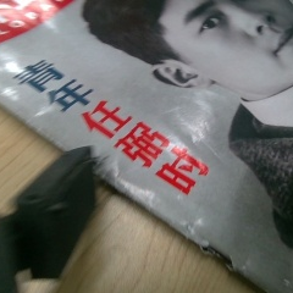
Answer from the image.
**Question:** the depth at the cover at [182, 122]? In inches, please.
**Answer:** Maybe 4.5 inches.

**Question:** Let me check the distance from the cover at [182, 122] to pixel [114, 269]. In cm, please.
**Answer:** Somewhere around 6.4 centimetres.

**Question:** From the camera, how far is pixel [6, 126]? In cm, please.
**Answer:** Roughly 12.0 centimetres.

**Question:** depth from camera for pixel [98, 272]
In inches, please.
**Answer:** About 3.6 inches from the camera.

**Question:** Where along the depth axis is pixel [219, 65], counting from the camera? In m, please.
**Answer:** The depth is 0.133 metres.

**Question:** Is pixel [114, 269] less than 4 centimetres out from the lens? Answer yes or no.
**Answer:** no

